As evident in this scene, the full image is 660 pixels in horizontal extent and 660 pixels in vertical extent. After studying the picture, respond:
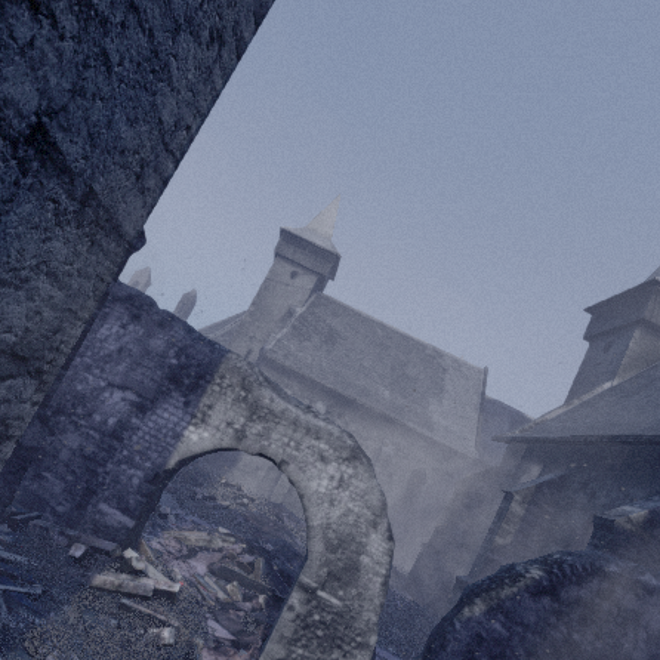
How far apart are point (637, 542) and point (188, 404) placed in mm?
9099

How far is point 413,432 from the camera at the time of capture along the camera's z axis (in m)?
26.6

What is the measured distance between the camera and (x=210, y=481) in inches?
781

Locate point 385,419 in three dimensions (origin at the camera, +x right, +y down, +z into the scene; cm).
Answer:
(306, 518, 2666)

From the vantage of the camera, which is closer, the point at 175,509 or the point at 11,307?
the point at 11,307

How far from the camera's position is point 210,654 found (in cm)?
674

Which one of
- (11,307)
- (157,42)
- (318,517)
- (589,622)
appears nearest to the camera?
(11,307)

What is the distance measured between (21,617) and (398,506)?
22891 millimetres

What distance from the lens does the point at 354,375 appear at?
2792 centimetres

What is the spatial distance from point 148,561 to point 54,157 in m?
8.27

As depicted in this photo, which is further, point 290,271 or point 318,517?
point 290,271

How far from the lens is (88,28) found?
2.08 metres

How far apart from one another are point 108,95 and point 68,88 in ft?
0.93

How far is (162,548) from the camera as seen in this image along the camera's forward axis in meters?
9.81

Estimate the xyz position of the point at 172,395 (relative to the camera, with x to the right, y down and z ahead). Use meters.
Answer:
(-2.84, 1.21, 8.26)

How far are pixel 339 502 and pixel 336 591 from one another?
1371 mm

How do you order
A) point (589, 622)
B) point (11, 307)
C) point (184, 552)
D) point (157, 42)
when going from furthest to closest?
1. point (184, 552)
2. point (589, 622)
3. point (157, 42)
4. point (11, 307)

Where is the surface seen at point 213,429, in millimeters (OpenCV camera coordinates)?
(-2058, 1786, 8100)

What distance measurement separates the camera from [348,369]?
28.1m

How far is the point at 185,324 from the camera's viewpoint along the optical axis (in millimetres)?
8837

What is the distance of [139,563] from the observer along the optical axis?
7027 mm

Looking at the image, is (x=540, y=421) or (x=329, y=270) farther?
(x=329, y=270)

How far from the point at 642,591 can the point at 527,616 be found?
158cm
